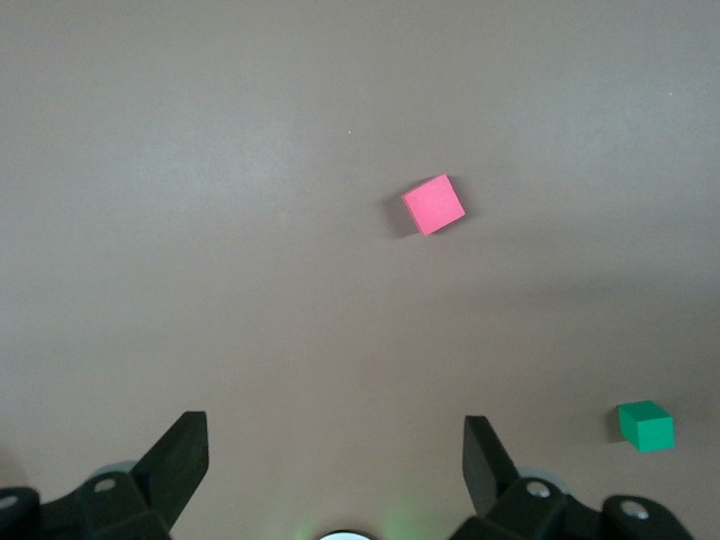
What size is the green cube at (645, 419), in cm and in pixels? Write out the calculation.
Real span ≈ 6.8 cm
Edge pixels: (643, 402), (650, 450)
Span in pixels = √((650 − 643)² + (450 − 402)²) = 49 px
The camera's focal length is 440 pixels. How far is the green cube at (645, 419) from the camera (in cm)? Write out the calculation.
Distance from the camera = focal length × real span / span in pixels = 440 × 6.8 / 49 = 61.1 cm
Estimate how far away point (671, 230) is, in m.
0.613
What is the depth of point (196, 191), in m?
0.625
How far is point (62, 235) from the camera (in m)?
0.644
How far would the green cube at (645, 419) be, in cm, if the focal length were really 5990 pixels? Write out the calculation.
Distance from the camera = focal length × real span / span in pixels = 5990 × 6.8 / 49 = 831.3 cm
